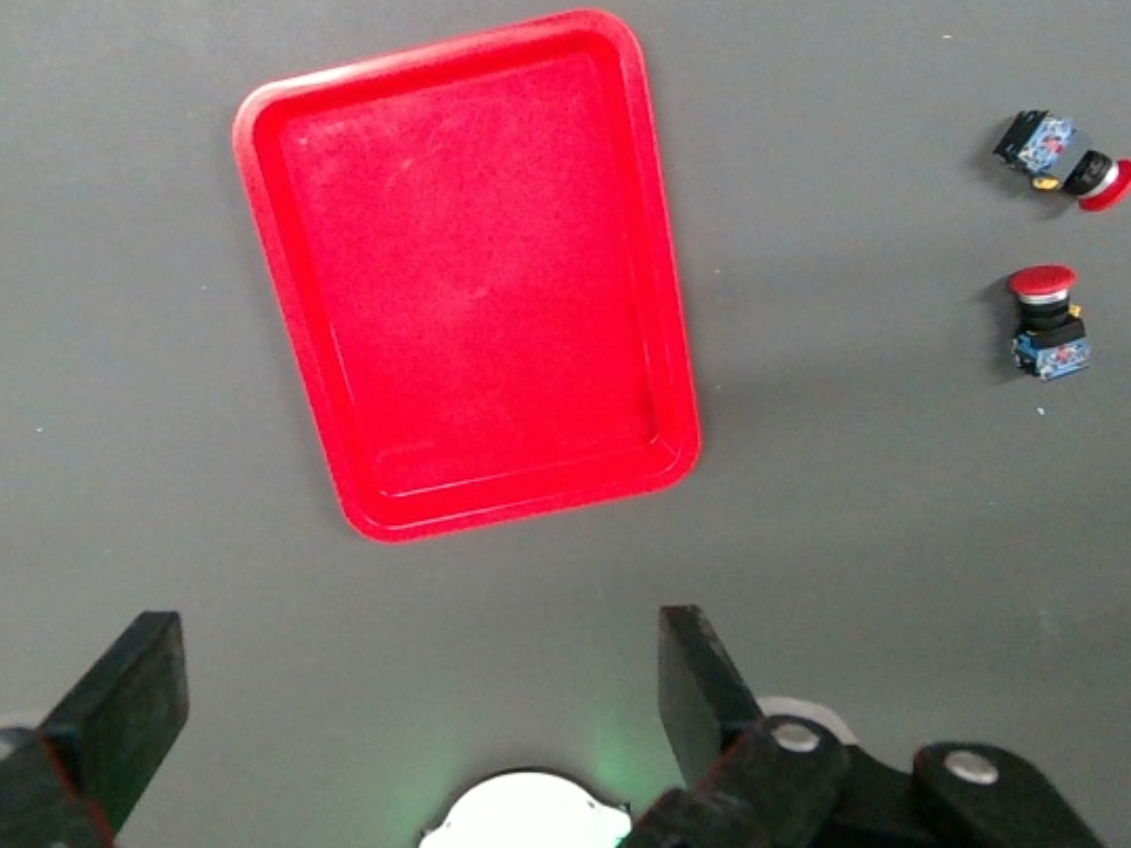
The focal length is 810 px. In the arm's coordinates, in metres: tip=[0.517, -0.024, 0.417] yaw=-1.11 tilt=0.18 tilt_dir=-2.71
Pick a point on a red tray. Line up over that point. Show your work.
Red tray: pixel (470, 262)
Where the gripper would land: (462, 285)
Offset right in the picture ~ 0.006 m
Offset up in the picture ~ 0.016 m
Picture right, in the arm's axes = (cos(yaw), sin(yaw)) = (cos(-1.11), sin(-1.11)) = (0.445, -0.896)
Picture up, in the arm's axes = (-sin(yaw), cos(yaw)) = (0.896, 0.445)
Move = offset right * picture right + offset up * picture up = 0.006 * (0.445, -0.896) + 0.016 * (0.896, 0.445) = (0.017, 0.002) m
Target = tip + move = (0.517, -0.024) + (0.017, 0.002) = (0.534, -0.022) m
Distance to move = sqrt(0.017**2 + 0.002**2) = 0.017 m
Already lined up (within 0.02 m)? 0.017 < 0.02, so yes
